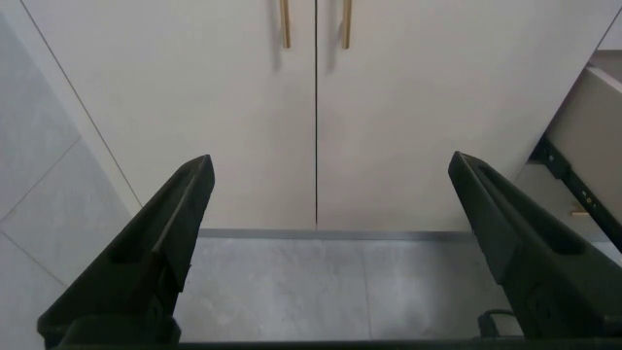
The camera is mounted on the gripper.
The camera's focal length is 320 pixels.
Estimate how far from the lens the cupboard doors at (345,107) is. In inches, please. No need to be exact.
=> The z-distance from the camera to the cupboard doors at (345,107) is 21 in.
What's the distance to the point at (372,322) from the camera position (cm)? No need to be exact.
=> Looking through the camera, the point at (372,322) is about 75 cm away.
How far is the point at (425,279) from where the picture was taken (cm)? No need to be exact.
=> The estimated depth of the point at (425,279) from the camera is 83 cm.
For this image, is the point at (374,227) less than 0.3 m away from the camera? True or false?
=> false
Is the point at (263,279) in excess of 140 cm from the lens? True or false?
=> false
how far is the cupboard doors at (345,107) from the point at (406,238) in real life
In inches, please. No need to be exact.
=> The estimated distance from the cupboard doors at (345,107) to the point at (406,238) is 20 in.
